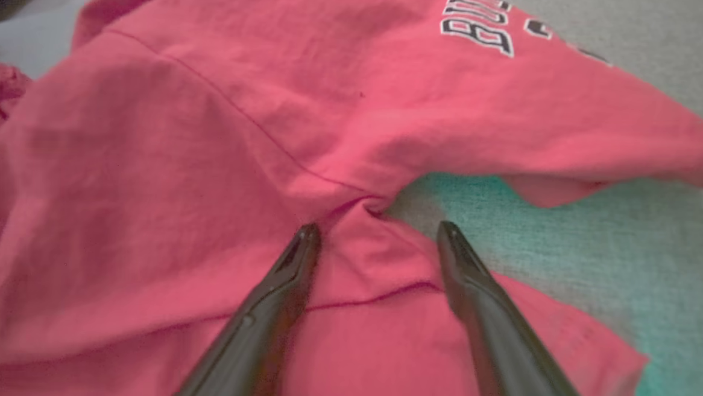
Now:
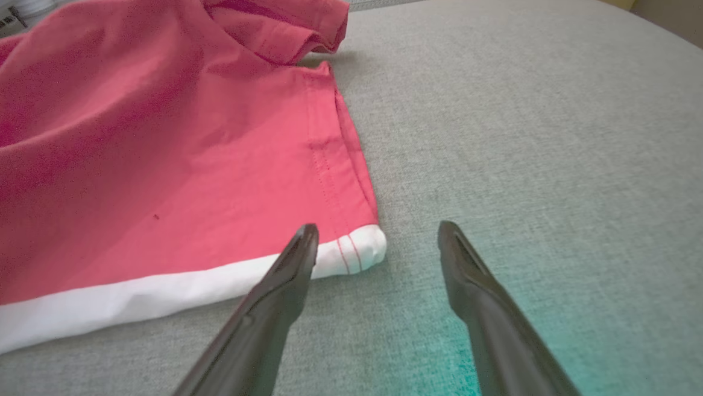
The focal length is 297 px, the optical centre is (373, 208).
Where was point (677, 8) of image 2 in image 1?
out of view
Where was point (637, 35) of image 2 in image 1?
out of view
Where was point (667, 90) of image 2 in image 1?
out of view
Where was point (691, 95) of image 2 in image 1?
out of view
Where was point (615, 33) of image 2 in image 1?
out of view
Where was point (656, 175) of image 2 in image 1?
out of view
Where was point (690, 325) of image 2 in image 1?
out of view
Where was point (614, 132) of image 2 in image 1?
out of view
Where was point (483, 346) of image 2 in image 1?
on the gripper
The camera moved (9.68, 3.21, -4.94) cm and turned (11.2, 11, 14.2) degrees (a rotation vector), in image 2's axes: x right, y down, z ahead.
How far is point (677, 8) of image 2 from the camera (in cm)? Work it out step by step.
Same point in image 1: out of view, so can't triangulate
Estimated depth ≈ 43.0 cm
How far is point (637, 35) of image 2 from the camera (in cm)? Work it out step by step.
Same point in image 1: out of view, so can't triangulate
Estimated depth ≈ 24.1 cm
